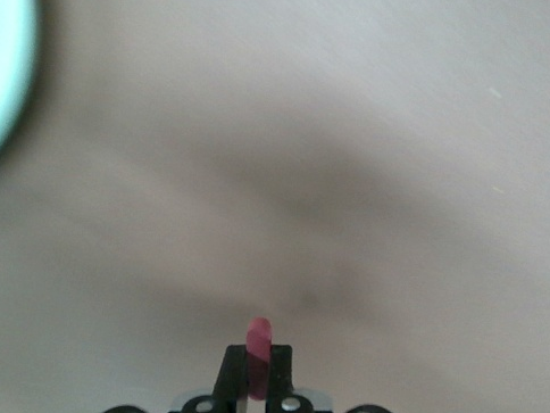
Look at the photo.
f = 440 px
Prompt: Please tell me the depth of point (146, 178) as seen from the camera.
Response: 21.9 cm

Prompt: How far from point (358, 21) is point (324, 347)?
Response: 16.3 cm

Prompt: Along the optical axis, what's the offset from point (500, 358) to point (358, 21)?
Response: -3.9 cm

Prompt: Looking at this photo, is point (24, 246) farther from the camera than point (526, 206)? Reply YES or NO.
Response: YES

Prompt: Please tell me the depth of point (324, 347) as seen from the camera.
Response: 23.5 cm

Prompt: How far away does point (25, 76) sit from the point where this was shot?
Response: 20.8 cm

